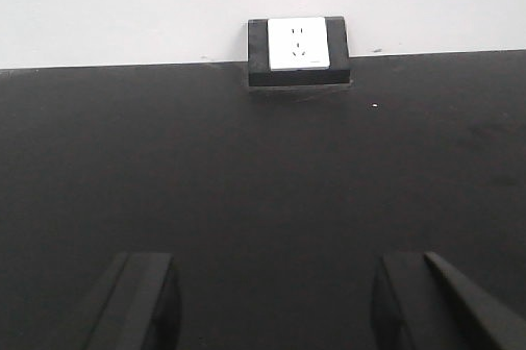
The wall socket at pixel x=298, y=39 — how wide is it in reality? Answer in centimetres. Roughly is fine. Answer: 8 cm
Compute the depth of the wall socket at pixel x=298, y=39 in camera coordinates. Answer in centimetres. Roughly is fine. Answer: 74 cm
